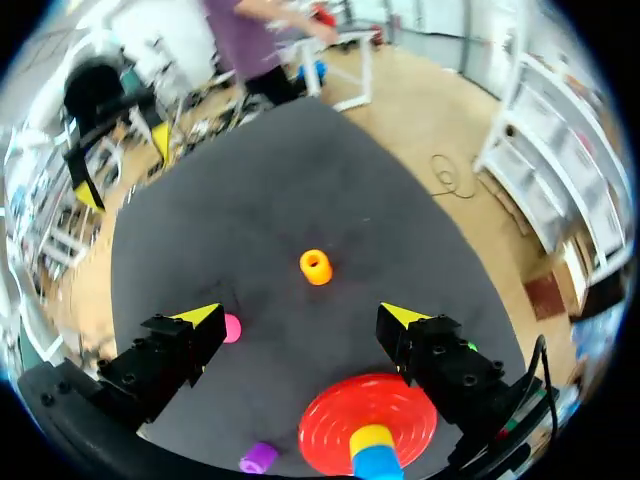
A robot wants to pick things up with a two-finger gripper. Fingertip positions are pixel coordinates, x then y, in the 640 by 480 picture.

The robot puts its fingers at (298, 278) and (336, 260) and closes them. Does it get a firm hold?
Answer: Yes

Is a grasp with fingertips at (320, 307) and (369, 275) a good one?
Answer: No

